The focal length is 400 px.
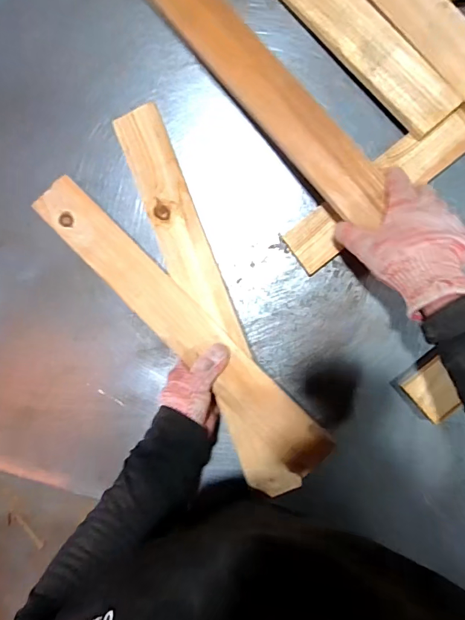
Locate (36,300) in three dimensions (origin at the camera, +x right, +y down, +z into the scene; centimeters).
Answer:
(-26.2, -1.3, 53.2)

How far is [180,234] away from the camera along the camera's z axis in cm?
48.8

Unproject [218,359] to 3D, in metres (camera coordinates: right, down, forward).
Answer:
(-0.016, 0.056, 0.455)

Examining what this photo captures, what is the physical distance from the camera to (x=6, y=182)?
0.53 m

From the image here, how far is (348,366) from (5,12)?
0.63 m

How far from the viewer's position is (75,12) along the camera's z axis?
0.51 meters

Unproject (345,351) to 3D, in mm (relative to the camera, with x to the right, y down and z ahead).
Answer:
(143, 53, 505)

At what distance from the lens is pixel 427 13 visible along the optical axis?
443 millimetres

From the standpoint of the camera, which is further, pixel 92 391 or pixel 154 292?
pixel 92 391

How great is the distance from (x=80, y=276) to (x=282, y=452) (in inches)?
13.16

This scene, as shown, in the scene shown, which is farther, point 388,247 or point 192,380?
point 192,380

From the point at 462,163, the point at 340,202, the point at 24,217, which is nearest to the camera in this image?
the point at 340,202

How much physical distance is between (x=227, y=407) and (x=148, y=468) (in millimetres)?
116

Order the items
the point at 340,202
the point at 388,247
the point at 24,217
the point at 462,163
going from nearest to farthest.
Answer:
the point at 388,247
the point at 340,202
the point at 462,163
the point at 24,217

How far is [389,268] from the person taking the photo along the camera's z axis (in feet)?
1.26

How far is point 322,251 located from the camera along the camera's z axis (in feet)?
1.59

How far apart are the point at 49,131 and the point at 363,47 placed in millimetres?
403

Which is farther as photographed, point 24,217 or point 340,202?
point 24,217

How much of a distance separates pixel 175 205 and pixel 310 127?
0.18 m

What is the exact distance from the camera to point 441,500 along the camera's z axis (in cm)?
50.7

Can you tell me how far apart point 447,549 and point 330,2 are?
680 millimetres

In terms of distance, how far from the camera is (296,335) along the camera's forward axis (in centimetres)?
50.8

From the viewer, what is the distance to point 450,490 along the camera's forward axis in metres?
0.50
